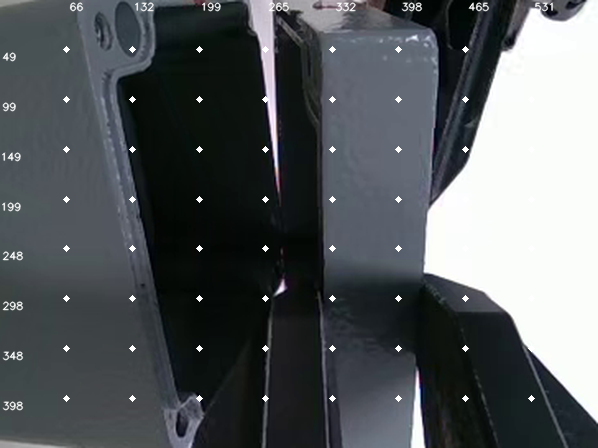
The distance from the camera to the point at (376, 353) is 0.10 meters.
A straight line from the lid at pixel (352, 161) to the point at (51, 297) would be 0.05 meters long.
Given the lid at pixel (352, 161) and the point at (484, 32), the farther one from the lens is the point at (484, 32).
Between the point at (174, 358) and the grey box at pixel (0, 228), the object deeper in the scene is the point at (174, 358).
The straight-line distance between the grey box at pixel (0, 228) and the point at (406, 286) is 0.06 meters.
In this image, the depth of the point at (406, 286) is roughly 0.09 meters.
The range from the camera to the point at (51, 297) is 0.09 meters.
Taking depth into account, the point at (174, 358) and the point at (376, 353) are 0.04 meters apart.
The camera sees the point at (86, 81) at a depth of 0.08 meters.
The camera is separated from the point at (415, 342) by 0.09 meters.
